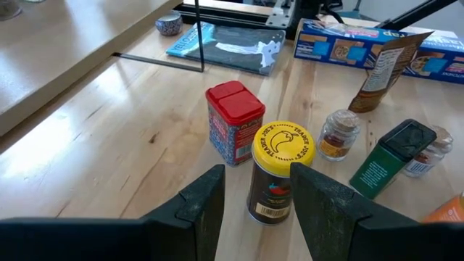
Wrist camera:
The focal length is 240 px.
Question: In which lateral direction, left or right, does the green tin at [403, 142] sit relative to the gripper? Reply in plain English.
Answer: Relative to the end effector, the green tin at [403, 142] falls on the right.

Question: Distance between end-effector fingertips and the yellow-lidded can at [284, 146]? Round it. Reply in plain English.
Answer: The distance from the fingertips to the yellow-lidded can at [284, 146] is 8 centimeters.

Question: Work out where to send the fingers, relative to themselves, to reach the brown packet at [396, 53]. Round it. Reply in plain English.
Answer: Using the gripper's own axes, the move from the fingertips to the brown packet at [396, 53] is 20 centimeters to the right, 5 centimeters up and 22 centimeters forward.

Question: Give the along-axis distance from the fingertip plane to the green tin at [403, 142]. Round it. Reply in plain English.
Answer: Along the tool axis, the green tin at [403, 142] sits beyond the tool tip by 11 centimeters.

